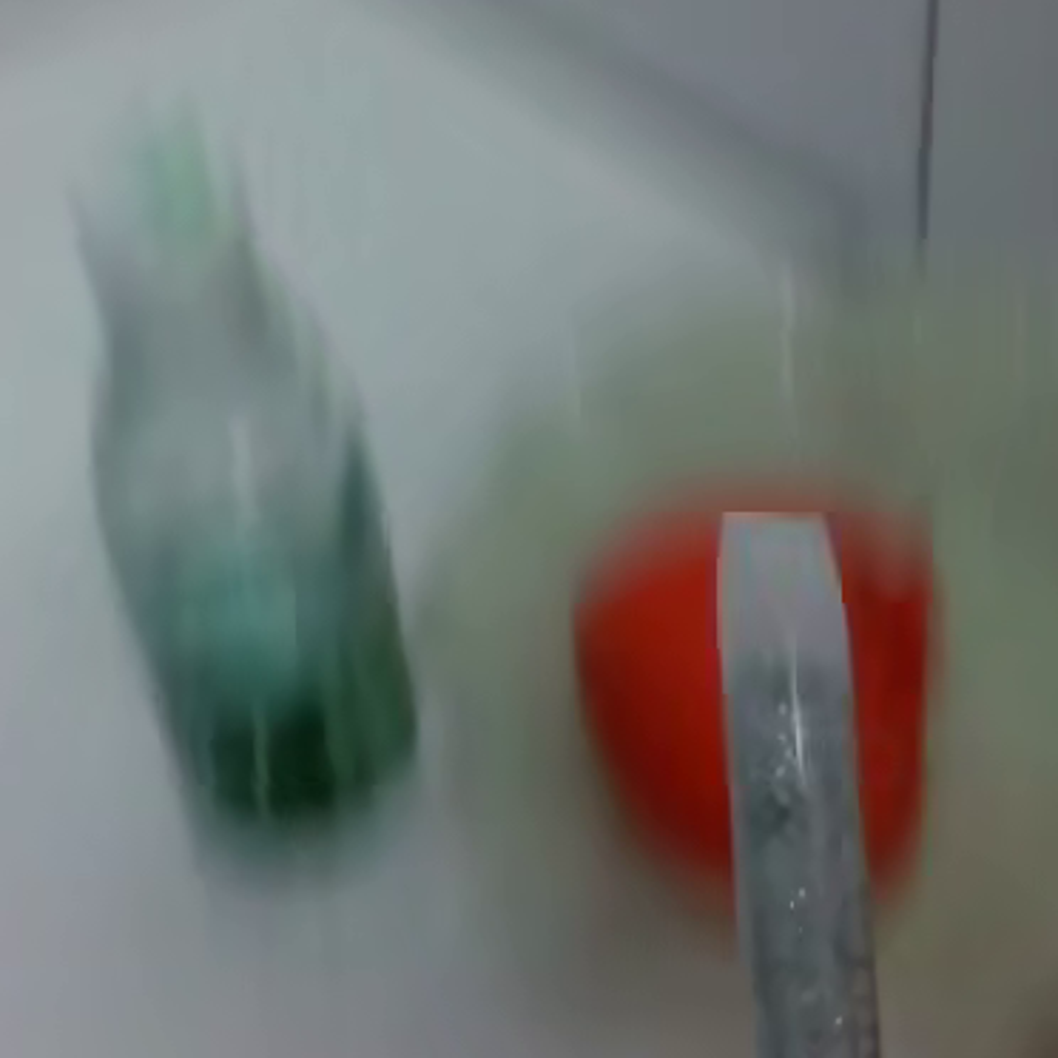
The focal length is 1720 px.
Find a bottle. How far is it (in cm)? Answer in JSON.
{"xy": [237, 504], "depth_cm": 33.9}
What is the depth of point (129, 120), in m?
0.677
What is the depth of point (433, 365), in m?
0.541
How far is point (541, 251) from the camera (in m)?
0.577
